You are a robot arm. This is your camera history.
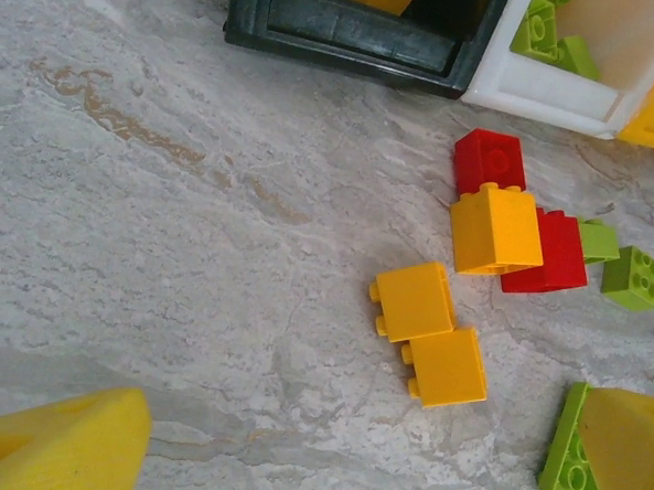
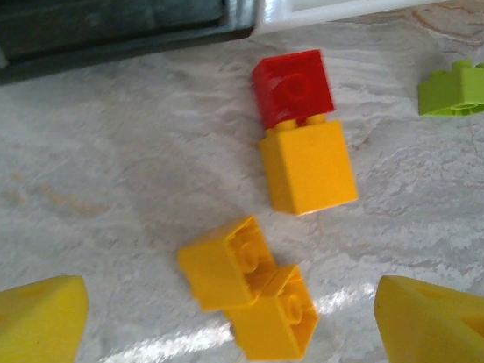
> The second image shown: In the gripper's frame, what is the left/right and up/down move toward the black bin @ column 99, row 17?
5.3 cm to the left and 6.7 cm up.
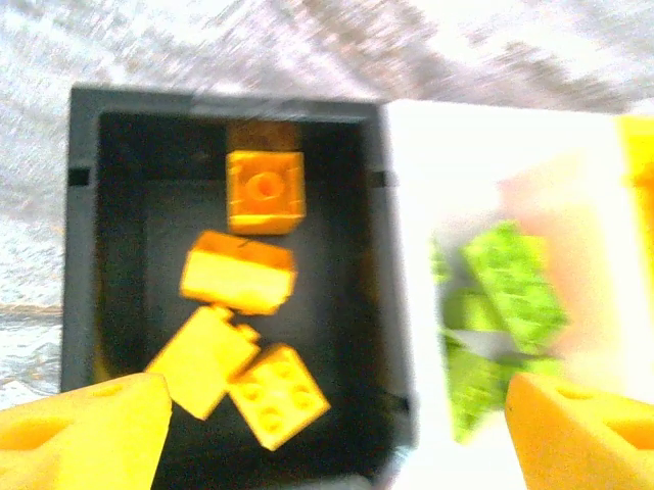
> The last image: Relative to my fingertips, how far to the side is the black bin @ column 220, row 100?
4.5 cm to the left.
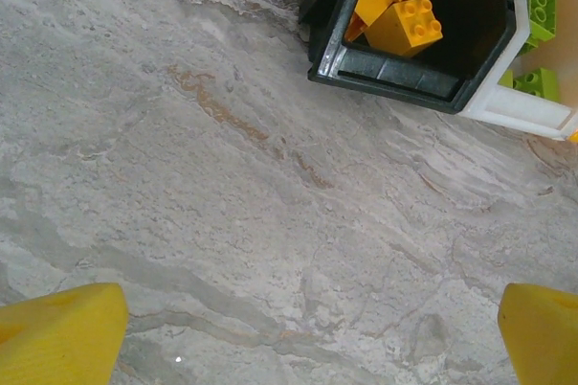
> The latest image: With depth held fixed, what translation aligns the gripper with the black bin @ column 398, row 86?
5.8 cm to the right and 1.0 cm up.
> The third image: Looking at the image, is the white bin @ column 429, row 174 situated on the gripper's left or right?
Right.
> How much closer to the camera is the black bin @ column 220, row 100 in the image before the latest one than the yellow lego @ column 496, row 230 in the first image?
5.7 cm.
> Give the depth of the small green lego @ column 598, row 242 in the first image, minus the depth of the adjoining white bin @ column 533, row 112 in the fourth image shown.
-4.8 cm.
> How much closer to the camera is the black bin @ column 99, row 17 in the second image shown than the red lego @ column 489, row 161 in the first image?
9.6 cm.
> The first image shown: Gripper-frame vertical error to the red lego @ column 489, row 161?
1.4 cm up.
